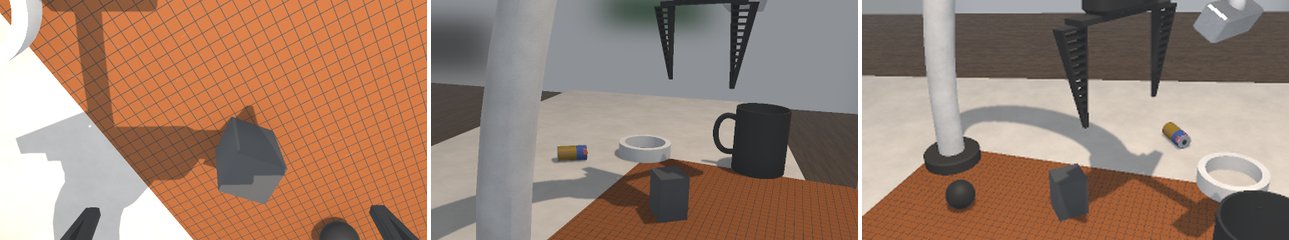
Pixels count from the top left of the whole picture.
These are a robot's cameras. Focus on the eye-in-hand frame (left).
Between the spot at <332, 126> and the spot at <134, 15>, the nearer to the camera turns out to be the spot at <134, 15>.
The estimated depth of the block at <249, 161> from the camera is 250 millimeters.
The spot at <222, 16> has a depth from the camera of 255 millimeters.
The spot at <95, 21> lies at a distance from the block at <249, 161> of about 154 millimeters.
